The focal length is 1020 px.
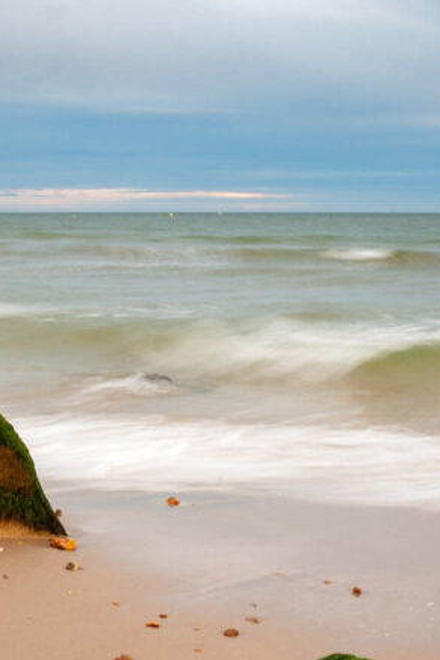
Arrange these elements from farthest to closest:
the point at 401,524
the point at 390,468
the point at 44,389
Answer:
1. the point at 44,389
2. the point at 390,468
3. the point at 401,524

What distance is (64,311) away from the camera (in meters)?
19.9

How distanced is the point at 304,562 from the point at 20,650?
1.80 metres

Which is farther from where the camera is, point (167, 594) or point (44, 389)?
point (44, 389)

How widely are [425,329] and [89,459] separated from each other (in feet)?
32.7

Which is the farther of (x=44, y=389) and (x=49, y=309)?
(x=49, y=309)

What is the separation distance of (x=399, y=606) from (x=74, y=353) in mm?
10543

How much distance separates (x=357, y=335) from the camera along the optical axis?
16.1 m

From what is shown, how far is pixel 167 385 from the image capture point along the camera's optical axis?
1171 centimetres

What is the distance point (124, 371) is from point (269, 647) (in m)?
8.93

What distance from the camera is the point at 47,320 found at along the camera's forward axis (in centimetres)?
1836

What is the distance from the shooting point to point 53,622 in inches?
166

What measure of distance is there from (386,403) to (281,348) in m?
4.13

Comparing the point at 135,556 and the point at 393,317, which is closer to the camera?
the point at 135,556

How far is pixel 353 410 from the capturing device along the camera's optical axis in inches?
410

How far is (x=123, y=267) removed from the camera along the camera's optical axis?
35927 millimetres

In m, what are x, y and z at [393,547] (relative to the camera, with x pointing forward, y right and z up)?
(5.52, 0.95, -1.18)

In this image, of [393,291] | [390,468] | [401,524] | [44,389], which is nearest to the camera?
[401,524]

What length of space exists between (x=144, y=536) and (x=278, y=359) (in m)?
8.45

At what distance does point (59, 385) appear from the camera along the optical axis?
1193 centimetres

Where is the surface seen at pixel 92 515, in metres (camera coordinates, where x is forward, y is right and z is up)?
(6.18, -0.76, -1.12)

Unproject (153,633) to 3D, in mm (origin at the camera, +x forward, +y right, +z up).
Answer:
(4160, -269, -1236)

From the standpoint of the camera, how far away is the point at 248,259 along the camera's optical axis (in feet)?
137
